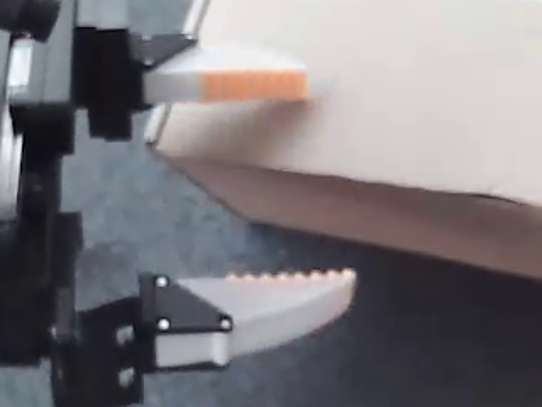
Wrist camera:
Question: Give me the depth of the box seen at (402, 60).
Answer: roughly 32.6 centimetres

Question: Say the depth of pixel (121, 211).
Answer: roughly 47.3 centimetres

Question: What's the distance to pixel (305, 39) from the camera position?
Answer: roughly 34.8 centimetres

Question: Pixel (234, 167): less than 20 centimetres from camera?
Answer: no

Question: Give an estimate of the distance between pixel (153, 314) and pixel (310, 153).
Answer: roughly 9.0 centimetres

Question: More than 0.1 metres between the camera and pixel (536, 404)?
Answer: yes

